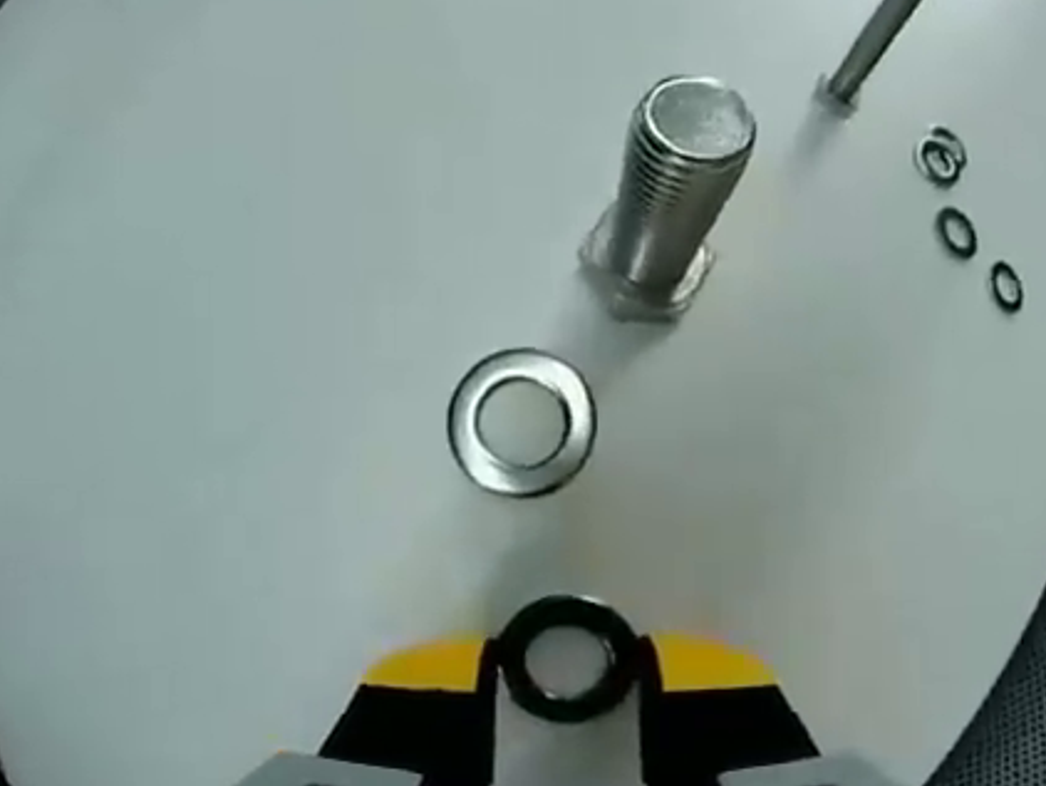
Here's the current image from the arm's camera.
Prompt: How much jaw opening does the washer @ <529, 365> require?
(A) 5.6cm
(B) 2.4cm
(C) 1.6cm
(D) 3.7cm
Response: D

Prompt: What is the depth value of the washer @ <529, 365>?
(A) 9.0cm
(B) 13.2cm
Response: B

